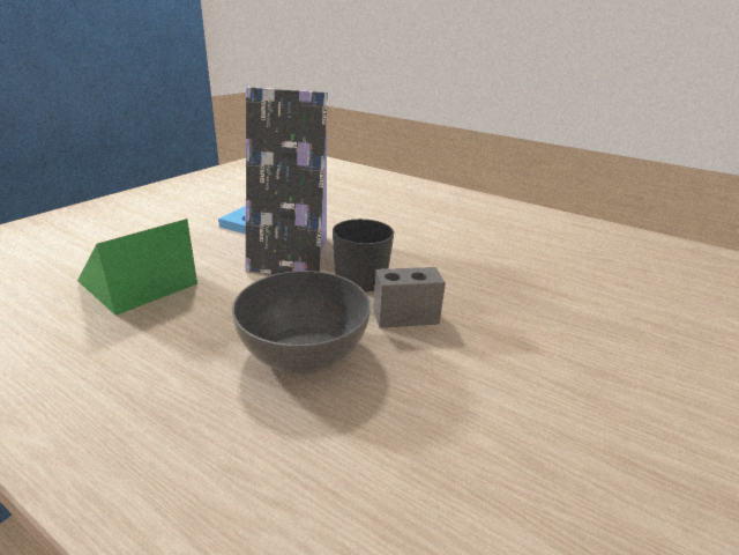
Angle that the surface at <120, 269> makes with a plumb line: 0°
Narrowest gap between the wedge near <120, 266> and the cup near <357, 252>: 147 millimeters
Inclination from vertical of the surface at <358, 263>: 4°
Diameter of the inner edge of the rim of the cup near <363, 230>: 63 millimeters
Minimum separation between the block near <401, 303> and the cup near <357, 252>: 32 millimeters
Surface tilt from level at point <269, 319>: 52°
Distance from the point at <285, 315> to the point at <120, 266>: 160 millimeters
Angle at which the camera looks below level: 30°
